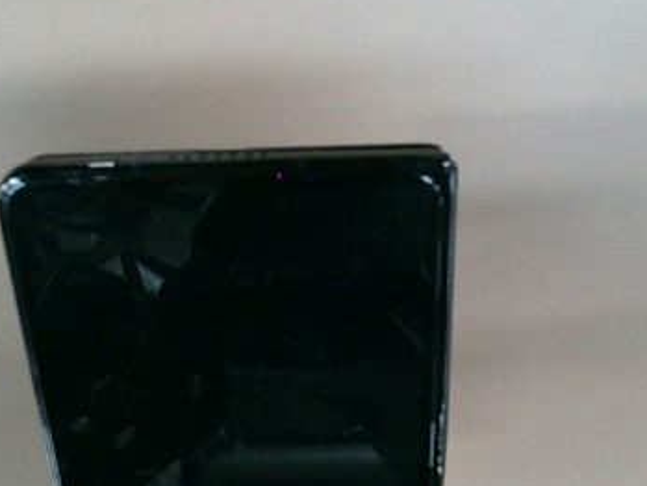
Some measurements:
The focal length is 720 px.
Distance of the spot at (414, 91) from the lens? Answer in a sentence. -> The range from the camera to the spot at (414, 91) is 8.3in.
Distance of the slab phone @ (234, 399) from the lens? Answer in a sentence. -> The range from the camera to the slab phone @ (234, 399) is 4.9in.
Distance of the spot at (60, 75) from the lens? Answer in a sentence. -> The range from the camera to the spot at (60, 75) is 8.3in.
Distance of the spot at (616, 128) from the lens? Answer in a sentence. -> The range from the camera to the spot at (616, 128) is 8.4in.
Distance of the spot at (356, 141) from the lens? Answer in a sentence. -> The range from the camera to the spot at (356, 141) is 8.5in.
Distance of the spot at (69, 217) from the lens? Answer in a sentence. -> The range from the camera to the spot at (69, 217) is 4.5in.
